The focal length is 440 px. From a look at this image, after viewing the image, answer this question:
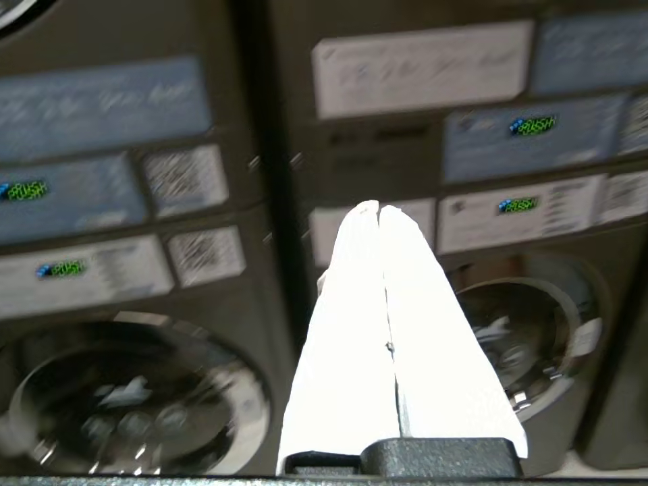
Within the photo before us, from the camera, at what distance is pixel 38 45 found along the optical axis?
54.1 centimetres

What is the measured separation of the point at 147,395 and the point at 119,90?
0.591 m

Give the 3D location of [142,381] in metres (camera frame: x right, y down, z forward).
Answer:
(-0.353, 0.269, 0.860)

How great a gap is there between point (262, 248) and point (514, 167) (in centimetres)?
42.7

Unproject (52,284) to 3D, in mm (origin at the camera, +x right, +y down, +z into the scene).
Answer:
(-431, 66, 707)

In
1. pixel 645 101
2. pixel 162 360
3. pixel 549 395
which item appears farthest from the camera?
pixel 549 395

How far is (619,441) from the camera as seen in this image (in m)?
1.162

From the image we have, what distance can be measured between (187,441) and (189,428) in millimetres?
49

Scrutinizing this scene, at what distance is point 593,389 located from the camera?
3.669ft

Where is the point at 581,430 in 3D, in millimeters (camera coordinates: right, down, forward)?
(748, 546, 1238)

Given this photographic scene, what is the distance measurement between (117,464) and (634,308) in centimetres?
121.7

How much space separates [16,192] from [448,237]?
2.142 ft

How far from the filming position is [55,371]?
2.707ft

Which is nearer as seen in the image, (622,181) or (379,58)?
(379,58)

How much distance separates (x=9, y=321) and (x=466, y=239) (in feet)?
2.551

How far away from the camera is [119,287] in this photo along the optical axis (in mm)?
731

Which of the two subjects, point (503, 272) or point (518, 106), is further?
point (503, 272)

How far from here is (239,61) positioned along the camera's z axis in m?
0.605

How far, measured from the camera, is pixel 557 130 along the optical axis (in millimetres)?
656

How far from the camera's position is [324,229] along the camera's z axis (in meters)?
0.729

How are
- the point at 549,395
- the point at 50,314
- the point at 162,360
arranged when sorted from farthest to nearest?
the point at 549,395 > the point at 162,360 > the point at 50,314

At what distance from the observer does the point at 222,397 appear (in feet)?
2.979

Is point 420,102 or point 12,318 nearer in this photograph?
point 420,102
